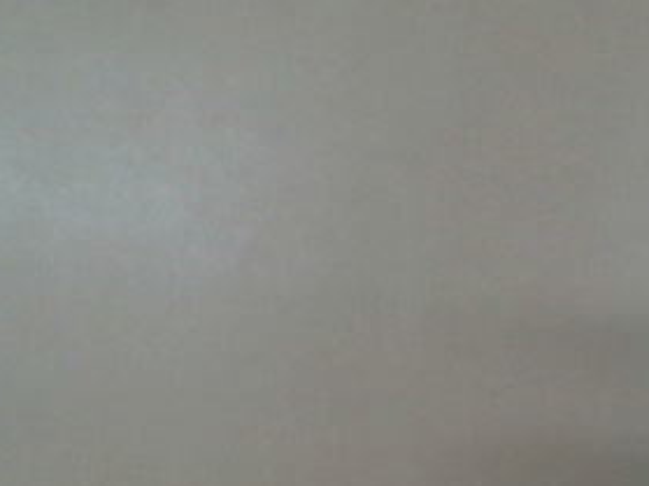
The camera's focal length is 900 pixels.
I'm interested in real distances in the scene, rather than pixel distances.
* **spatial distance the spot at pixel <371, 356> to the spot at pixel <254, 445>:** 8.9cm
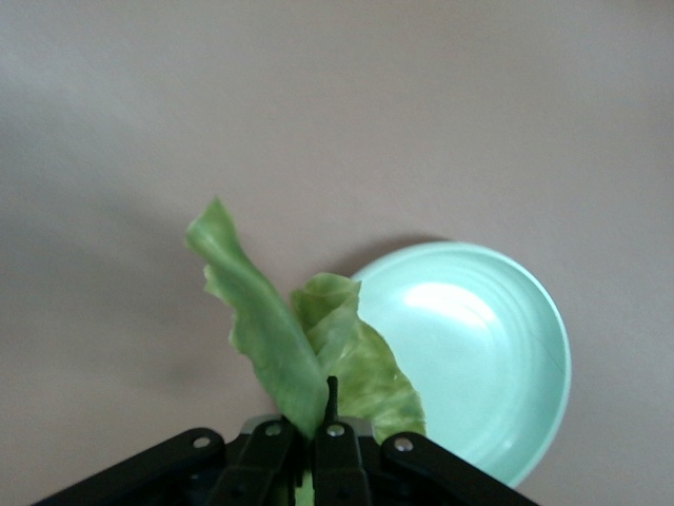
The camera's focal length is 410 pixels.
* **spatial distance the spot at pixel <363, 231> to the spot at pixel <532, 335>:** 14.6cm
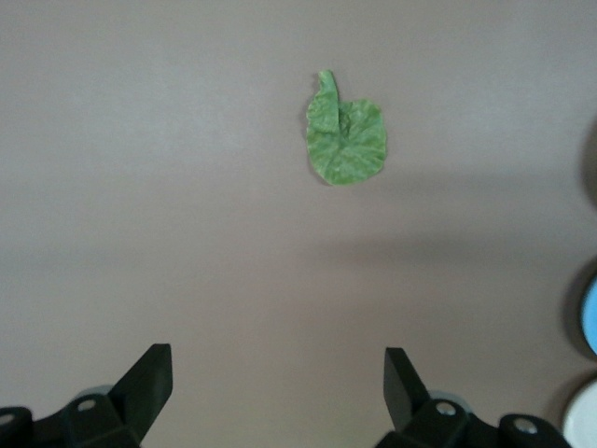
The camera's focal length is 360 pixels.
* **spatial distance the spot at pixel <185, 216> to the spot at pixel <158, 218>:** 3.9cm
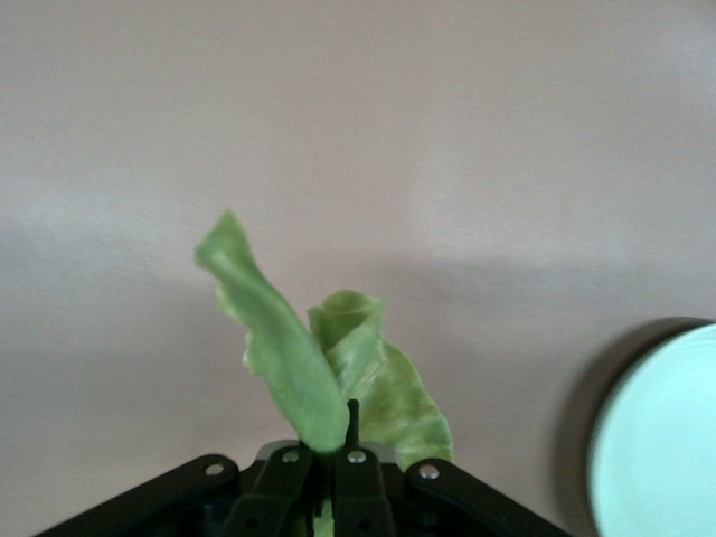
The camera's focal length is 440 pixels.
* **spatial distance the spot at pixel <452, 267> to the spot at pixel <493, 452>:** 12.6cm
